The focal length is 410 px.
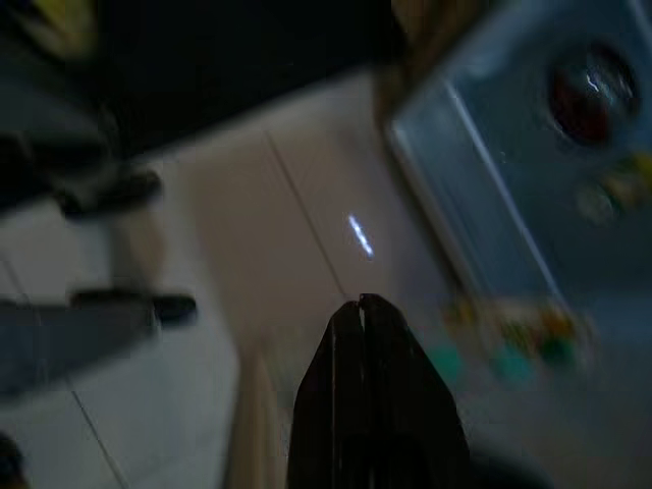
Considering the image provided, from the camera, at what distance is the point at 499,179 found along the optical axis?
2.114 feet

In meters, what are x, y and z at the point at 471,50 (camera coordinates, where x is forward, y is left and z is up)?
(0.464, -0.167, 0.214)

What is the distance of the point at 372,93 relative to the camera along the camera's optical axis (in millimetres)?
939

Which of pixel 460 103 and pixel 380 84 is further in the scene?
pixel 380 84

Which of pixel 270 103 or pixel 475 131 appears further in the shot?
pixel 270 103

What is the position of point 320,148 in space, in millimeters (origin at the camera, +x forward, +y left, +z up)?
(909, 8, 201)

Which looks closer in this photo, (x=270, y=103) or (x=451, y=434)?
(x=451, y=434)

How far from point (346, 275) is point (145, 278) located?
41.4 cm

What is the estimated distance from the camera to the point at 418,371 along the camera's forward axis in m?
0.08

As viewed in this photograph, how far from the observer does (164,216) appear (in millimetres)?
852

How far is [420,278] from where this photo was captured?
91.3 centimetres

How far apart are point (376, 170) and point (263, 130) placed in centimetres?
26.4

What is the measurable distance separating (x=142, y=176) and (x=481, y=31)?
0.68m

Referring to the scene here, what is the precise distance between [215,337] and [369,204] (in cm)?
43.0

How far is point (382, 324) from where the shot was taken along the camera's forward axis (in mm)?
90

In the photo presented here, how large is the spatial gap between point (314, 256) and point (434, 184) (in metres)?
0.29

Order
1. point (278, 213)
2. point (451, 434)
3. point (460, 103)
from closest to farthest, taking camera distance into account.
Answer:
1. point (451, 434)
2. point (460, 103)
3. point (278, 213)

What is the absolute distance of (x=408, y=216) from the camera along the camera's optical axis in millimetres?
924

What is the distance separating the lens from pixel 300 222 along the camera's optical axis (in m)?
0.89

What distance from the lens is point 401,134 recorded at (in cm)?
68.0

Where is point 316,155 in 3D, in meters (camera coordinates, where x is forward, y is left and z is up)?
(0.906, 0.017, 0.184)

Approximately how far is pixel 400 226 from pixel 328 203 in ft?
0.56

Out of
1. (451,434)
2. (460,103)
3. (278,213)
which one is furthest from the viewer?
(278,213)
